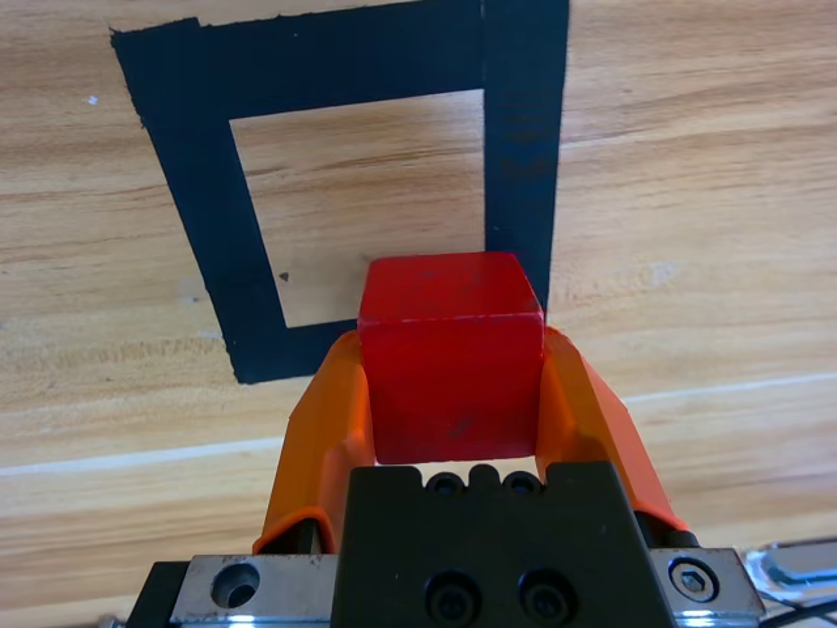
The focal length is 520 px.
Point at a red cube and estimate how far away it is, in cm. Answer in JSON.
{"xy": [449, 323], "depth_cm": 10.8}
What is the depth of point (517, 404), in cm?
11.8
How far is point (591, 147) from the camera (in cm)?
13.4
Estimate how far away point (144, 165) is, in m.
0.129
